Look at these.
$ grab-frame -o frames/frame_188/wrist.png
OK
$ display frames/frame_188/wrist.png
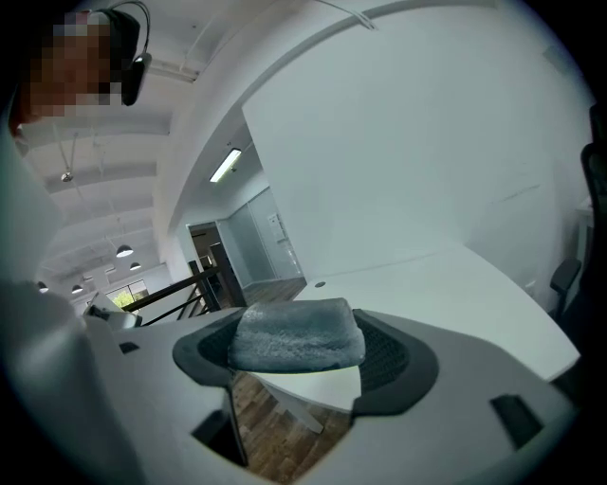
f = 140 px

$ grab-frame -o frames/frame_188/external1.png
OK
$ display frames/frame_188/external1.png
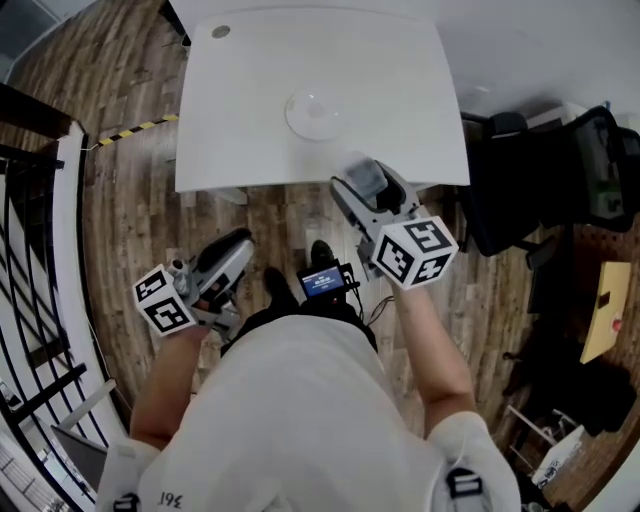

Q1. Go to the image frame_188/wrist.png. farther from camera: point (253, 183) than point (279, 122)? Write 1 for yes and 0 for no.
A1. 1

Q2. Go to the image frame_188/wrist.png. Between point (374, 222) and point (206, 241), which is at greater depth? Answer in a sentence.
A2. Depth comparison of point (374, 222) and point (206, 241): the farther is point (206, 241).

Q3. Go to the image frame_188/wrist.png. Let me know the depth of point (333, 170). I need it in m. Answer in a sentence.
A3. Point (333, 170) lies at roughly 0.652 meters from the camera.

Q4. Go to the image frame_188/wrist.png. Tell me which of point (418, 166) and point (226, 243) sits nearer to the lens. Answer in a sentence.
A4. Looking at point (418, 166) and point (226, 243), what sits nearer the lens is point (418, 166).

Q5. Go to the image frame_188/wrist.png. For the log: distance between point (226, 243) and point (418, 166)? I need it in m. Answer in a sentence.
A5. From point (226, 243) to point (418, 166) it is 4.943 meters.

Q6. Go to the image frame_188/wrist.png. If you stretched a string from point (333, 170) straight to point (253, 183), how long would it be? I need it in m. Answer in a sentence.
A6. Between point (333, 170) and point (253, 183), the distance is 3.398 meters.

